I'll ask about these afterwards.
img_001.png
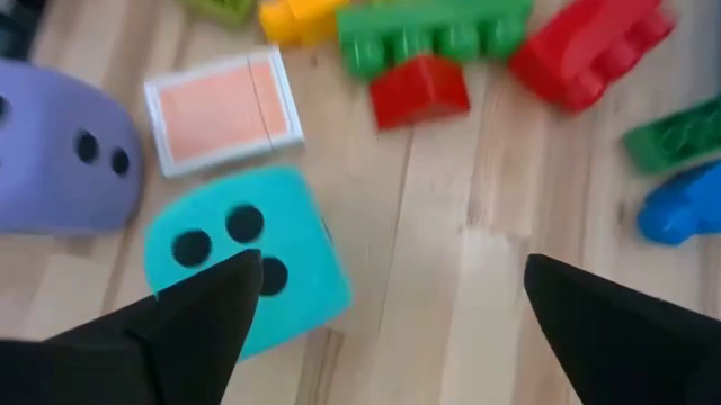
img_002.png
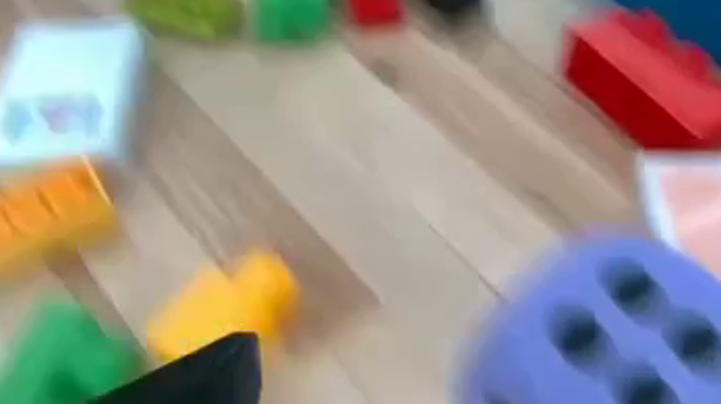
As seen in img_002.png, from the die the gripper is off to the left.
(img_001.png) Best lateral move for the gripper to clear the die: right.
